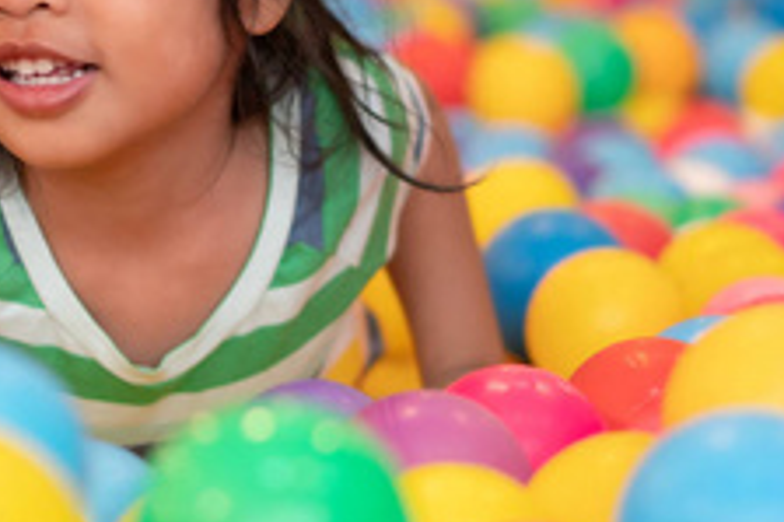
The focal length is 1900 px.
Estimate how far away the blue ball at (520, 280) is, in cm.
139.5
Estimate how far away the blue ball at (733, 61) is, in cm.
220.8
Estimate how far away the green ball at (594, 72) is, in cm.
213.3
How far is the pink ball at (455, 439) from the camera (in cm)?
94.3
